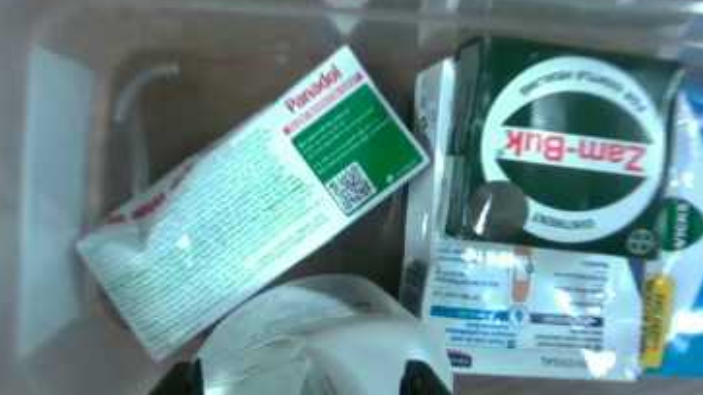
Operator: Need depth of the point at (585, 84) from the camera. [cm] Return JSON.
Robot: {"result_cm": 19.0}
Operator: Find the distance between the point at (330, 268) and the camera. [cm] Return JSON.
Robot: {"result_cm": 25.1}
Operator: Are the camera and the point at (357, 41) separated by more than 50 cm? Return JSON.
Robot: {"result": false}
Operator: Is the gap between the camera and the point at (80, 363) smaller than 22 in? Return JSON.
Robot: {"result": true}
